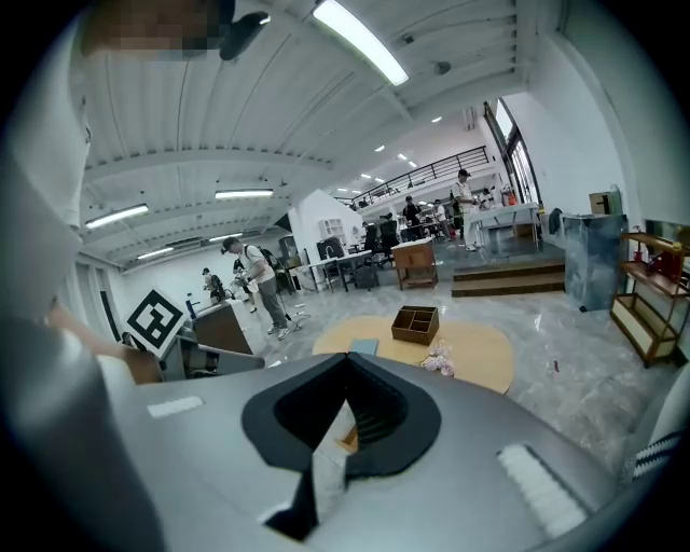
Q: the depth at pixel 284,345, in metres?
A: about 1.907 metres
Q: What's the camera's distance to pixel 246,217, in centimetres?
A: about 433.1 centimetres
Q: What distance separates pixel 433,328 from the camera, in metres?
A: about 0.682 metres
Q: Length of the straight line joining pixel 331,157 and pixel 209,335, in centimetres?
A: about 350.8 centimetres
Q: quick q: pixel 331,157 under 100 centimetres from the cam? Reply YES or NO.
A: NO
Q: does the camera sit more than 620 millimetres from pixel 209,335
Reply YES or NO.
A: YES
